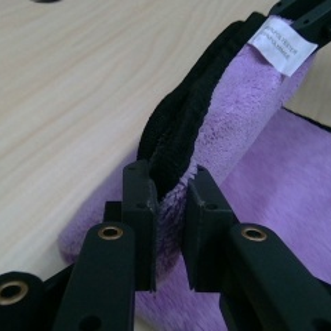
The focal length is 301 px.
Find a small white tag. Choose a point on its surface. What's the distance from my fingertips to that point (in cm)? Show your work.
Where the fingertips would meet: at (162, 185), depth ≈ 11.4 cm
Small white tag: at (280, 46), depth ≈ 16.2 cm
Forward = object depth - fingertip depth = 16.2 - 11.4 = 4.8 cm
Right of the fingertips ≈ 6.9 cm
Down from the fingertips ≈ -7.3 cm
Total distance = sqrt(forward^2 + right^2 + down^2) = sqrt(4.8^2 + 6.9^2 + (-7.3)^2) = 11.1 cm
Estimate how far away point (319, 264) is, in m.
0.166
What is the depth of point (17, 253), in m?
0.168
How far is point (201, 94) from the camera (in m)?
0.124
